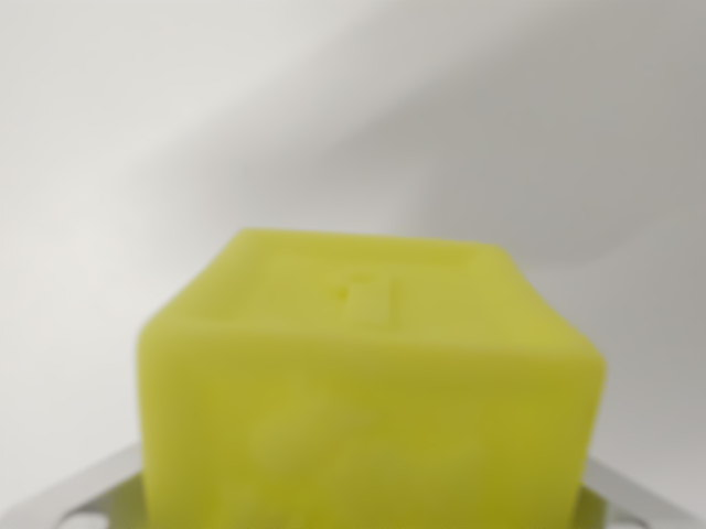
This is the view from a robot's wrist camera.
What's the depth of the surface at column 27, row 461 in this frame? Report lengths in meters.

0.209 meters

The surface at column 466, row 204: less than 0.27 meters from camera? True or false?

true

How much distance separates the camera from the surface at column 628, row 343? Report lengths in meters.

0.193 meters

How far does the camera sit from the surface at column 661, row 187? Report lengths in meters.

0.176 meters

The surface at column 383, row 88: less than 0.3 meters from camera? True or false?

true

